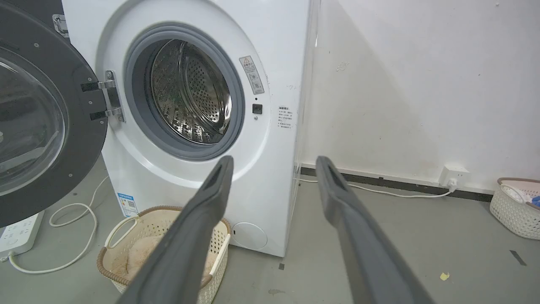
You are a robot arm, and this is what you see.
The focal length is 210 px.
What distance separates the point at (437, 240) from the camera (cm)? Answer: 73.9 centimeters.
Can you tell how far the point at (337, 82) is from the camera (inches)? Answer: 35.1 inches.
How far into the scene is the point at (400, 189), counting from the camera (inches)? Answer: 39.8 inches.
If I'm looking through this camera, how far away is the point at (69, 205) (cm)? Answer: 84.8 centimeters.
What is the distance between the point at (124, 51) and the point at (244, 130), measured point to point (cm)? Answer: 36.0 centimeters.
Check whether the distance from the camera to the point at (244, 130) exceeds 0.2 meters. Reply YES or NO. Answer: YES.
